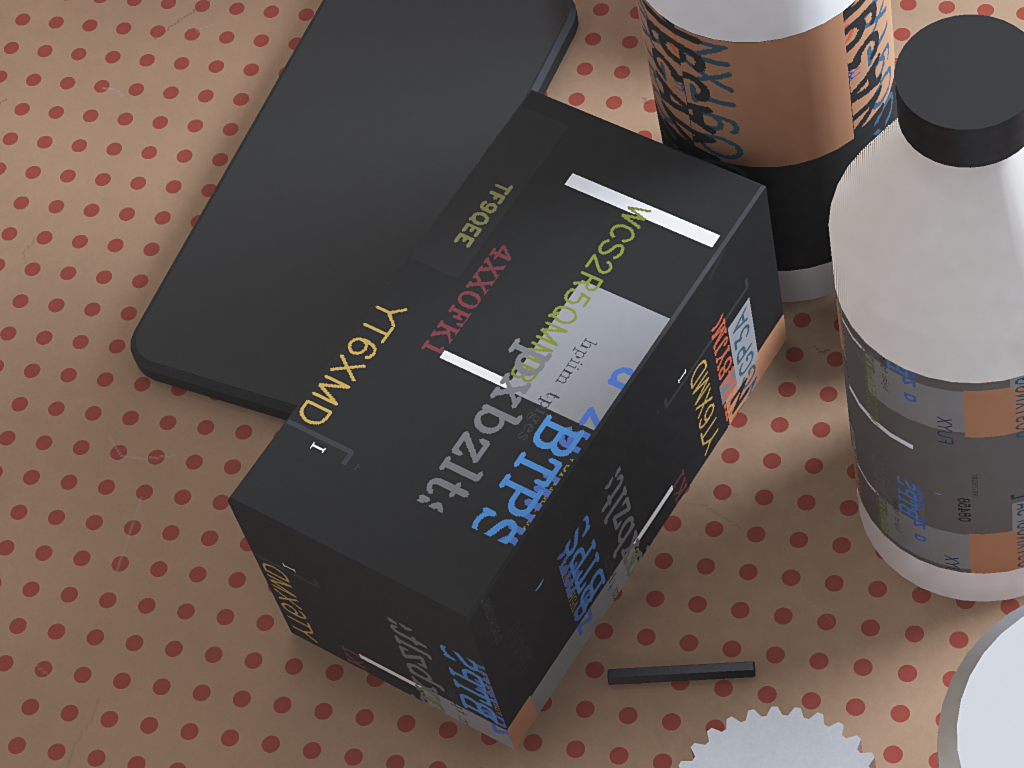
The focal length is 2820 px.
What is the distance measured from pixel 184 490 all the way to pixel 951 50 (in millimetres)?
272

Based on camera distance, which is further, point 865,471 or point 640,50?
point 640,50

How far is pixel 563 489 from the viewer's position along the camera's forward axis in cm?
66.5

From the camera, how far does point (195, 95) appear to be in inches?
32.92

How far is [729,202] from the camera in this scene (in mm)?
698

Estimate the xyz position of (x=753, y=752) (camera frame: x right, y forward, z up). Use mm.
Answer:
(58, 673, -88)

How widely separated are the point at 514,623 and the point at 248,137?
0.206 meters

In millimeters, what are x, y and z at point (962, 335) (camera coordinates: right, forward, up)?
(97, 607, 10)

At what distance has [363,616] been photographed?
0.688 m

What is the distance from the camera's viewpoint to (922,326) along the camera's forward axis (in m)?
0.609

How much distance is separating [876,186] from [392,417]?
13.9 centimetres

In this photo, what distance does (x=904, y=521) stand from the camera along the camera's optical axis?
0.688 meters

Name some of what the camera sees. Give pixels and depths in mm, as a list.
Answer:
- box (518, 414): 674 mm

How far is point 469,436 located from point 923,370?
11.4cm

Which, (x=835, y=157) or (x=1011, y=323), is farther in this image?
(x=835, y=157)

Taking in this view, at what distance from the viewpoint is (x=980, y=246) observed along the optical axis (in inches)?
23.46

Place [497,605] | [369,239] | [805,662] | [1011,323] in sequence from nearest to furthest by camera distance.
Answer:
[1011,323]
[497,605]
[805,662]
[369,239]

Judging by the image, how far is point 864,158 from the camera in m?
0.621
